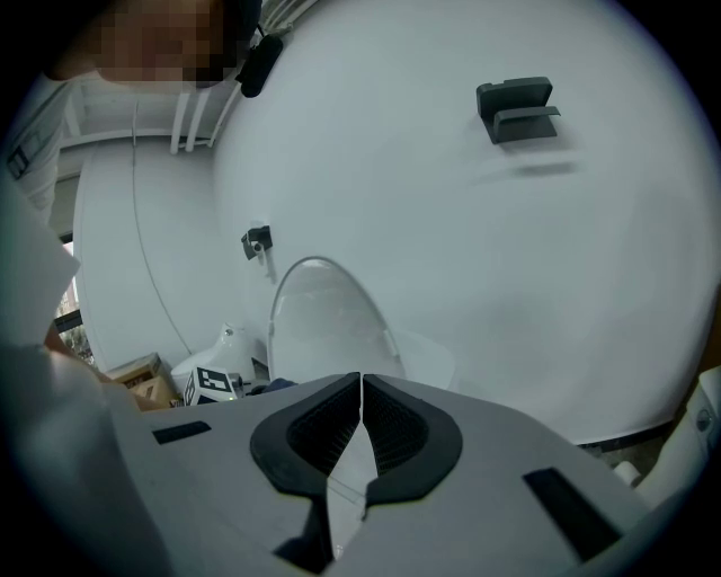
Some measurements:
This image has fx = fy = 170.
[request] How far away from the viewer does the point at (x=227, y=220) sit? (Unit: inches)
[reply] around 43.9in
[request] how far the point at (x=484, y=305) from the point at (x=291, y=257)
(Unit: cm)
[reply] around 74.2cm
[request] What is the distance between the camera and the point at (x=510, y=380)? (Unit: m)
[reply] around 0.352m
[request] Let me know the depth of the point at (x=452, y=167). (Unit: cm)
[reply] around 32.3cm
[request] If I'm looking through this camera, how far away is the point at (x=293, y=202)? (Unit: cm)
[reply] around 63.5cm
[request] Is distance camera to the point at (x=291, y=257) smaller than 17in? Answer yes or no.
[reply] no
